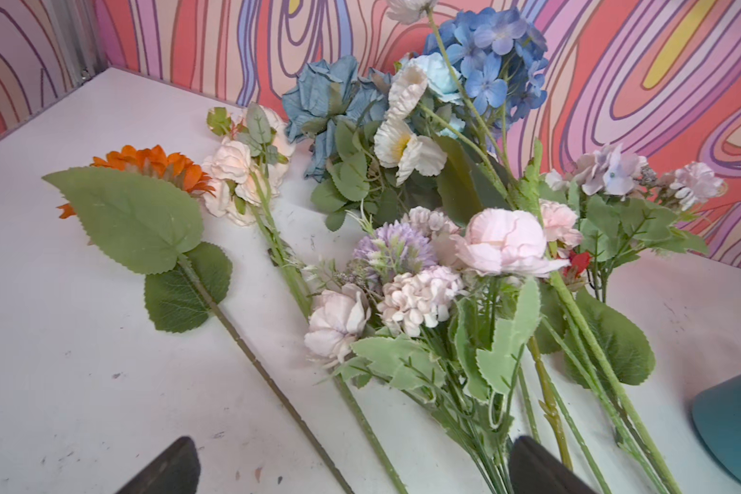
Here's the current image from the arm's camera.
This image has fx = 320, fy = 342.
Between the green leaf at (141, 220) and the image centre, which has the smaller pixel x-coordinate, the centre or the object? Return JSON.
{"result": "the object"}
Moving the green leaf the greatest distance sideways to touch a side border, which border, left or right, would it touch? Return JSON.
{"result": "right"}
